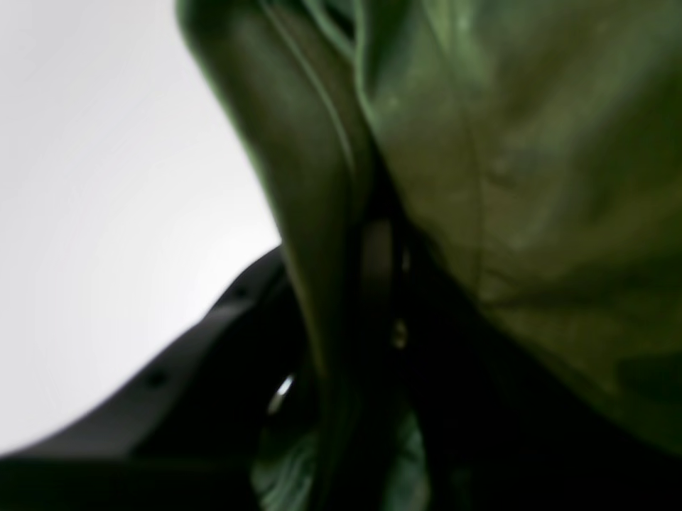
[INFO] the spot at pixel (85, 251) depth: 13.3 centimetres
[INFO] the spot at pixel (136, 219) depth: 12.4 centimetres
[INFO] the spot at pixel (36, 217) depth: 13.5 centimetres
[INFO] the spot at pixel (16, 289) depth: 14.6 centimetres
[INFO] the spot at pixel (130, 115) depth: 11.5 centimetres
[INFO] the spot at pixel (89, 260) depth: 13.4 centimetres
